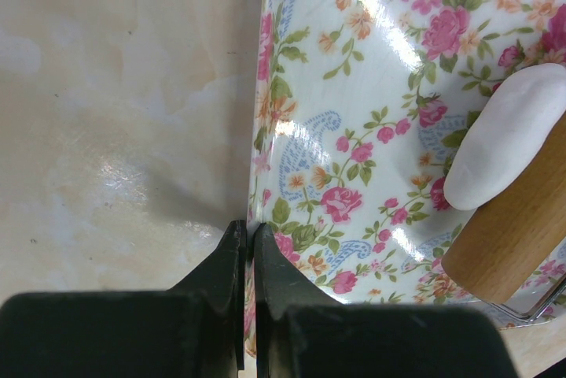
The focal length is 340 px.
Relative to the white dough, is steering to the left a move toward or away from it?
=> away from
If y coordinates were measured upward from the bottom edge of the photo, which of the white dough or the wooden rolling pin would have the larger y?
=> the white dough
